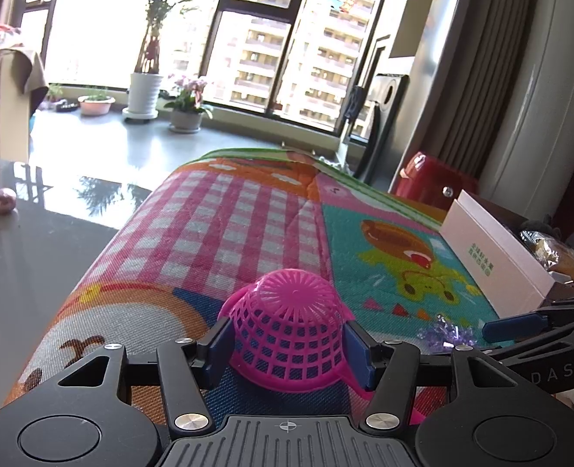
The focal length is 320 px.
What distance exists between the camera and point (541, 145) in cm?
82.3

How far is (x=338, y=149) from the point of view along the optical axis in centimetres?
281.7

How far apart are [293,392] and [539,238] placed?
36.9 cm

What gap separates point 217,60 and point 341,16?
1.20m

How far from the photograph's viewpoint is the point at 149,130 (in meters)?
2.36

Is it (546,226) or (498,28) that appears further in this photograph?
(498,28)

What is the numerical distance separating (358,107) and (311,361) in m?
2.54

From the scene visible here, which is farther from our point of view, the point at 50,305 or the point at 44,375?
the point at 50,305

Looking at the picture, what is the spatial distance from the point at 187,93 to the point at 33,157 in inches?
53.98

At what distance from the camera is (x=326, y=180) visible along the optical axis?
1.497ft

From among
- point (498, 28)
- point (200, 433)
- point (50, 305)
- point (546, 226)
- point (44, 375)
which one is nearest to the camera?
point (200, 433)

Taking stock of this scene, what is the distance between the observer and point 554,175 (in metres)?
0.84

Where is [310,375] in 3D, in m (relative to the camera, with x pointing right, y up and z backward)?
(0.010, -0.063, -0.136)

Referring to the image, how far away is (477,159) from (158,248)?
4.155 ft

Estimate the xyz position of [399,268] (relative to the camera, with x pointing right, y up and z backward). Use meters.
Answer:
(0.105, -0.032, -0.289)

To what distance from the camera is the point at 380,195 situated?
1.561ft

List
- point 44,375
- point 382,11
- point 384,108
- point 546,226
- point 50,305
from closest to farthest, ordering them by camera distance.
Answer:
point 44,375 < point 50,305 < point 546,226 < point 384,108 < point 382,11

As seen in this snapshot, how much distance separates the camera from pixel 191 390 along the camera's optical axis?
0.07 metres

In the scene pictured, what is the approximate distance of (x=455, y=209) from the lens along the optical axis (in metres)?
0.38

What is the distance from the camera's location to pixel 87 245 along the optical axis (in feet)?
1.23

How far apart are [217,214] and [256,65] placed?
2871mm

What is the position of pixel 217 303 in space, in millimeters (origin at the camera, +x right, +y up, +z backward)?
(-41, -40, -184)

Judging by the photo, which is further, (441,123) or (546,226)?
(441,123)
